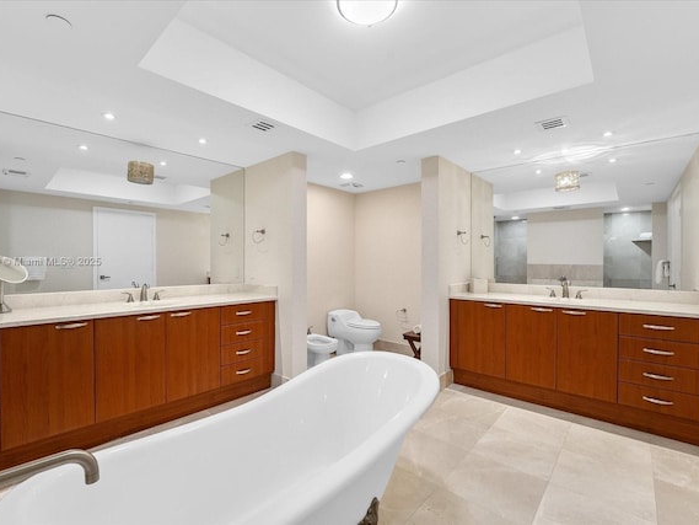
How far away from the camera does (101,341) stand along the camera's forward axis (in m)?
2.13

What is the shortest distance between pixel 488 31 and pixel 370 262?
3085 millimetres

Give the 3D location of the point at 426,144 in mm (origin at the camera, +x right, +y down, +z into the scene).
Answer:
(652, -1002, 2948)

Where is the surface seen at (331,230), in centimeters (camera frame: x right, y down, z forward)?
(-25, -43, 457)

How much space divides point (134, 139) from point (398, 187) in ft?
9.69

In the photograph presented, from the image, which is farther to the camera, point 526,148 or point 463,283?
point 463,283

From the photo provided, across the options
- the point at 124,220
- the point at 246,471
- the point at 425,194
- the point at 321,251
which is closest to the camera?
the point at 246,471

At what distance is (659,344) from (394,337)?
2.62 m

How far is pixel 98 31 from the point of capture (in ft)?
5.14

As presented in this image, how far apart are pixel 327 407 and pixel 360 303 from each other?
297 centimetres

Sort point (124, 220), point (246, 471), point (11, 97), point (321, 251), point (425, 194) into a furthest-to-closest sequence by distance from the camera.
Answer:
point (321, 251)
point (425, 194)
point (124, 220)
point (11, 97)
point (246, 471)

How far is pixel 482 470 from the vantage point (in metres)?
2.04

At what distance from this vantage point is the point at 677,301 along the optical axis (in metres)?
2.76

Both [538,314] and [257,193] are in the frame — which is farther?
[257,193]

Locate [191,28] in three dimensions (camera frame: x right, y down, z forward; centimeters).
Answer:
(-94, -137, 199)

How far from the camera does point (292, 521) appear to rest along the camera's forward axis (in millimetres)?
873

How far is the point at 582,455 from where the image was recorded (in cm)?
221

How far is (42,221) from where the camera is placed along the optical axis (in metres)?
2.37

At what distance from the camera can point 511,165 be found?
3.47 m

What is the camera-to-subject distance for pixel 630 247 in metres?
3.01

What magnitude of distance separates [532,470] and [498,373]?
3.71 ft

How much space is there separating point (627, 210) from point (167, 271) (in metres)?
4.04
